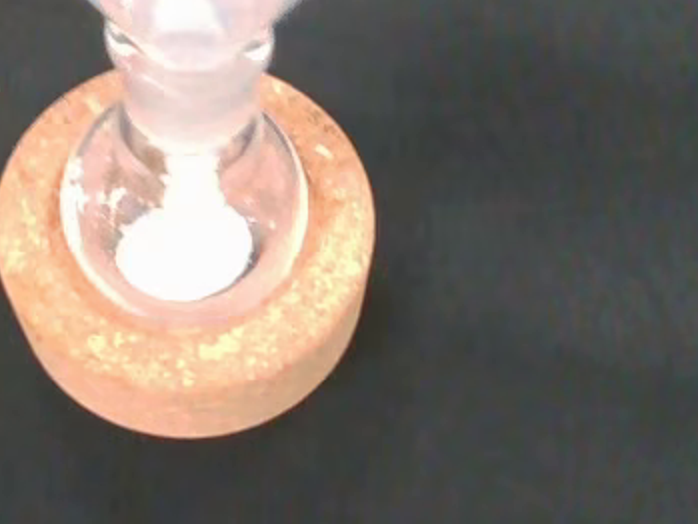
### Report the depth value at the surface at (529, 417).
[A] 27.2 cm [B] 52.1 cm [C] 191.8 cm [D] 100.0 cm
A

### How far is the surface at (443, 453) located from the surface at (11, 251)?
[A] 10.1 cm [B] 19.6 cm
A

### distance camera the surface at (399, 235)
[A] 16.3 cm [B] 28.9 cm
B

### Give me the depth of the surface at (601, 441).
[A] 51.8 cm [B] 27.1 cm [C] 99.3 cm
B

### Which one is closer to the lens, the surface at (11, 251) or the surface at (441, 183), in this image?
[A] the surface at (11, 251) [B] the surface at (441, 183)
A

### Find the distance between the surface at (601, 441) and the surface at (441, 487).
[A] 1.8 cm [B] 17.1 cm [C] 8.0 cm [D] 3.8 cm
D

